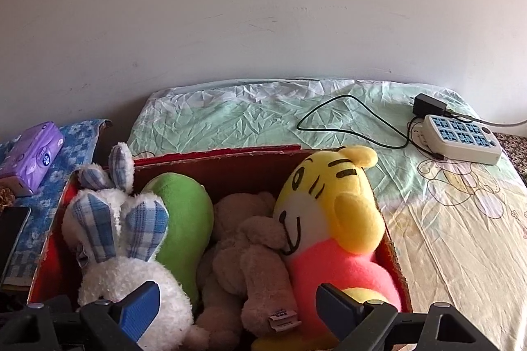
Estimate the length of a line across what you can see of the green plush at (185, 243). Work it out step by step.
Physical span: about 11.9 cm
Opposite edges: (173, 172), (196, 303)
Span in pixels = sqrt((196 - 173)^2 + (303 - 172)^2) = 133 px
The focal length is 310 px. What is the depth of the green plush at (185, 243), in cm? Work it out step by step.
Depth = focal length * physical span / span in pixels = 310 * 11.9 / 133 = 27.7 cm
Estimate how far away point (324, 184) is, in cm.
22.5
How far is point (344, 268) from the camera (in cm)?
20.0
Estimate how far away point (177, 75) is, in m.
0.640
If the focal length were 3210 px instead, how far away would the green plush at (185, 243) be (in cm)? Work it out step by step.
Depth = focal length * physical span / span in pixels = 3210 * 11.9 / 133 = 287.2 cm
